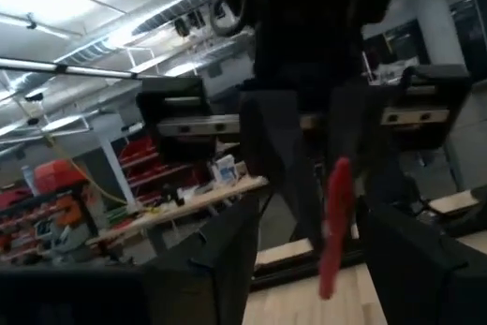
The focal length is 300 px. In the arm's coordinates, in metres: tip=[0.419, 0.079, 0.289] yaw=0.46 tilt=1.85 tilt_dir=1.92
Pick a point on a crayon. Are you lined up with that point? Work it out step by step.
Crayon: pixel (334, 208)
Going straight down, the gripper lands at: (324, 239)
Error right in the image: about 0.007 m
Error up in the image: about 0.000 m
Image right, in the arm's axes = (cos(yaw), sin(yaw)) = (cos(0.46), sin(0.46)) = (0.896, 0.444)
Image up, in the arm's axes = (-sin(yaw), cos(yaw)) = (-0.444, 0.896)
Move = error right * image right + error up * image up = 0.007 * (0.896, 0.444) + 0.000 * (-0.444, 0.896) = (0.006, 0.003) m
New position = tip + move = (0.419, 0.079) + (0.006, 0.003) = (0.425, 0.082) m
Length of the move = sqrt(0.006^2 + 0.003^2) = 0.007 m
Lined up (within 0.02 m)? 0.007 < 0.02, so yes
